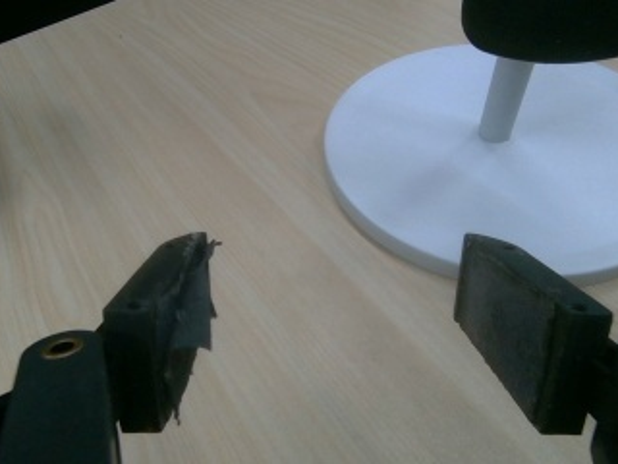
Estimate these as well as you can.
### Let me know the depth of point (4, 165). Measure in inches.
About 12.0 in.

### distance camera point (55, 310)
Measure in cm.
About 22.2 cm.

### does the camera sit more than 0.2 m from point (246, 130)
Yes.

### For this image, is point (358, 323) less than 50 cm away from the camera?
Yes.

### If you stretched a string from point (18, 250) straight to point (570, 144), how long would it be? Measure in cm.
About 33.9 cm.

